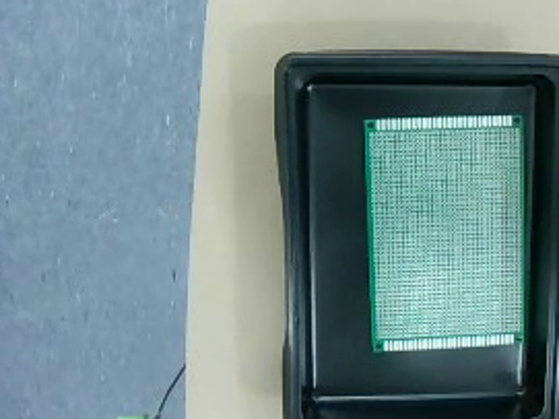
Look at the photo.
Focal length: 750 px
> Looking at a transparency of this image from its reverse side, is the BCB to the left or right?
left
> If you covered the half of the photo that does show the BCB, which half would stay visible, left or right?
left
